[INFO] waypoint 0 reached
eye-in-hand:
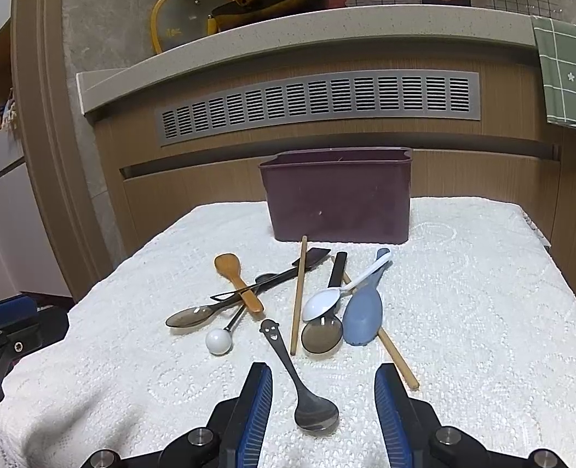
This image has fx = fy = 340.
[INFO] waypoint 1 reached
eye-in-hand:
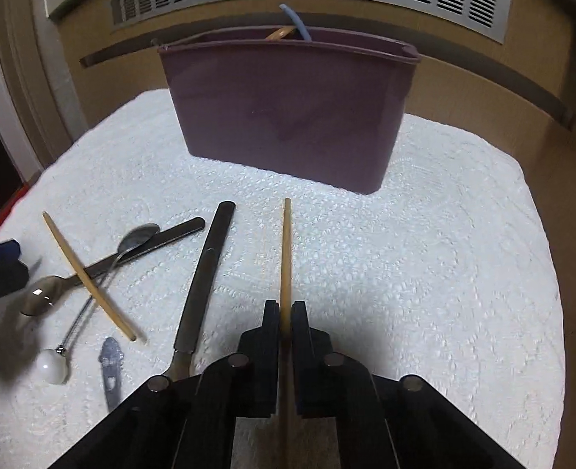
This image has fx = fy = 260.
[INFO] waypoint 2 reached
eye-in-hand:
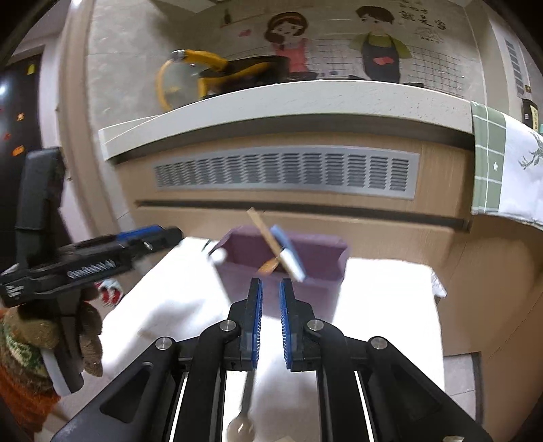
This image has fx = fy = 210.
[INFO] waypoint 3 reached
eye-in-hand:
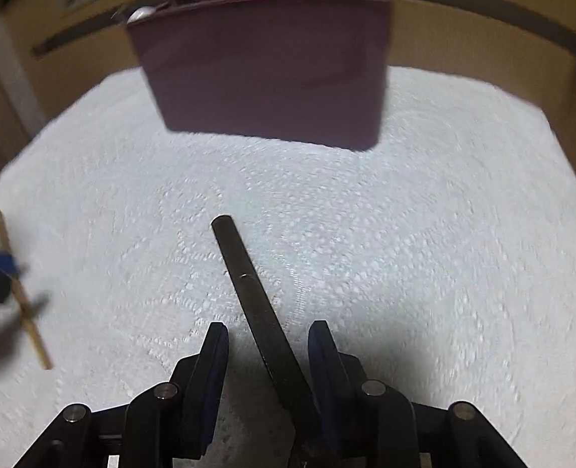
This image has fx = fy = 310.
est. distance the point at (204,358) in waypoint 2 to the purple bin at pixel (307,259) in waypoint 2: 25.5 centimetres
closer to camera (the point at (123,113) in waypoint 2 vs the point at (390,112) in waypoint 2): the point at (390,112) in waypoint 2
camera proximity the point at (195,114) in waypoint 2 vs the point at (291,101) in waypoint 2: the point at (291,101) in waypoint 2
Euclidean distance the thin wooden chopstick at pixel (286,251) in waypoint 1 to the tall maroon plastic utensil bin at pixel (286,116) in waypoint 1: 8.7 centimetres
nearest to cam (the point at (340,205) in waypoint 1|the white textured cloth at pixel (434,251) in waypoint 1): the white textured cloth at pixel (434,251) in waypoint 1
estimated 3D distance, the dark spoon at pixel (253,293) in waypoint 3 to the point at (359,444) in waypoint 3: 8.3 centimetres
